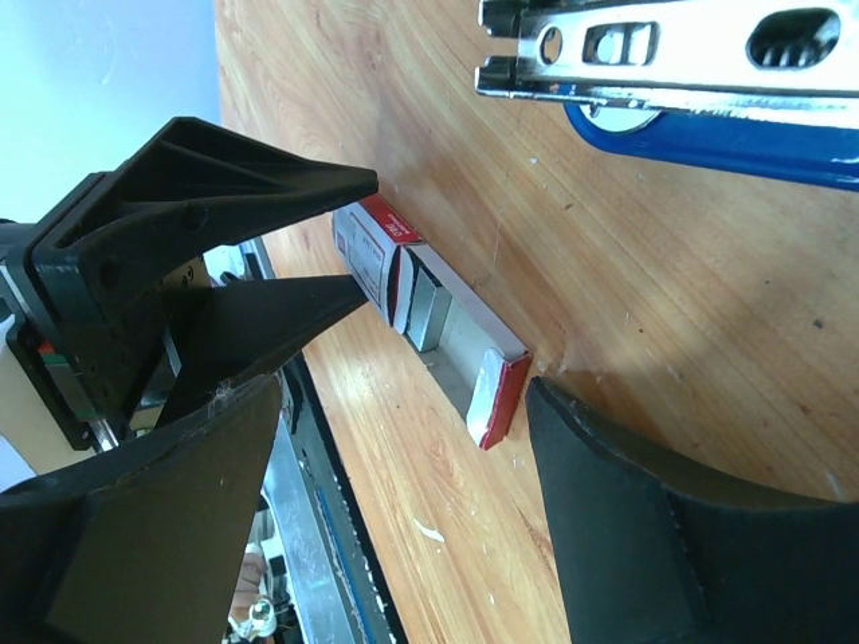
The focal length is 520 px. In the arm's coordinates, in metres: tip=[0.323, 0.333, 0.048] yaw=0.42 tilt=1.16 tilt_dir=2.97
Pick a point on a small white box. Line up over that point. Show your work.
Small white box: at (475, 358)
Spot straight below the gripper: (480, 369)
Gap right in the picture ≈ -0.007 m
Gap up in the picture ≈ 0.001 m
Picture right, in the arm's axes = (cos(yaw), sin(yaw)) = (cos(0.42), sin(0.42)) = (0.913, 0.408)
Picture up, in the arm's axes = (-sin(yaw), cos(yaw)) = (-0.408, 0.913)
Move = gap right * picture right + gap up * picture up = -0.007 * (0.913, 0.408) + 0.001 * (-0.408, 0.913) = (-0.007, -0.002) m
New position = tip + move = (0.323, 0.333) + (-0.007, -0.002) = (0.316, 0.331) m
Distance to move = sqrt((-0.007)^2 + (-0.002)^2) = 0.007 m
Lined up already (within 0.02 m)? 0.007 < 0.02, so yes
